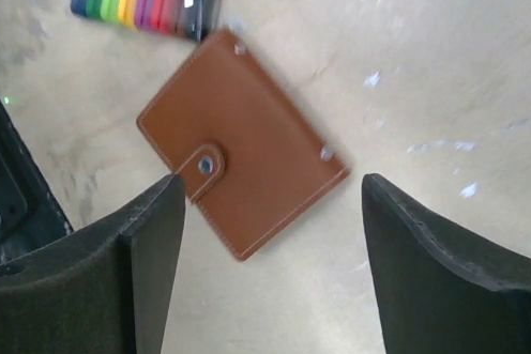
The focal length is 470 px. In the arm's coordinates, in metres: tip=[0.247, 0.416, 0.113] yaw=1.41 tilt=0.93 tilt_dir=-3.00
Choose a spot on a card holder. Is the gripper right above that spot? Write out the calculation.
Card holder: at (229, 133)
Going straight down, the gripper lands at: (339, 160)
Error right in the picture ≈ -0.058 m
Error up in the picture ≈ 0.014 m
Picture right, in the arm's axes = (cos(yaw), sin(yaw)) = (cos(1.41), sin(1.41)) = (0.160, 0.987)
Picture up, in the arm's axes = (-sin(yaw), cos(yaw)) = (-0.987, 0.160)
Move = error right * picture right + error up * picture up = -0.058 * (0.160, 0.987) + 0.014 * (-0.987, 0.160) = (-0.023, -0.055) m
Goal = tip + move = (0.247, 0.416) + (-0.023, -0.055) = (0.224, 0.361) m
Distance to move = sqrt((-0.023)^2 + (-0.055)^2) = 0.060 m
Lined up (within 0.02 m)? 0.060 >= 0.02, so no
